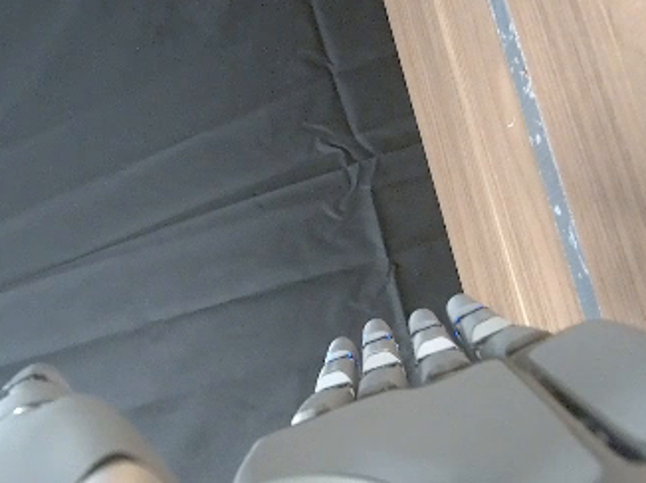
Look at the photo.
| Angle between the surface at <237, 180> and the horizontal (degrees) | 89 degrees |
